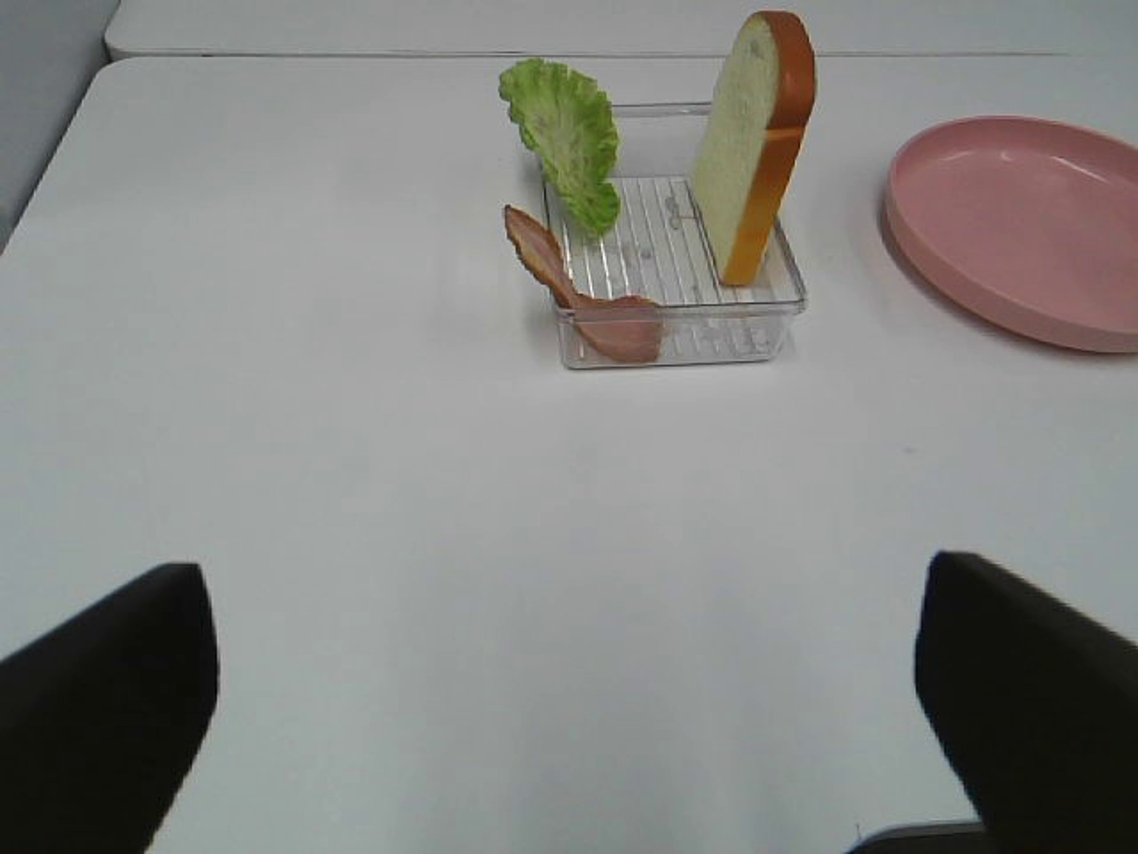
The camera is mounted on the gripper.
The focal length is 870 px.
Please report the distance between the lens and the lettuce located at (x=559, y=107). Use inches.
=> That's 22 inches.
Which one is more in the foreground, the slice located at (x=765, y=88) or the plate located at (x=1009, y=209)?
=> The slice, it seems.
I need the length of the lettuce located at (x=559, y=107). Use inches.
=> Estimated 4 inches.
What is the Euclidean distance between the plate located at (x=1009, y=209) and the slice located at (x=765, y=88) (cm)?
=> My estimate is 23 centimeters.
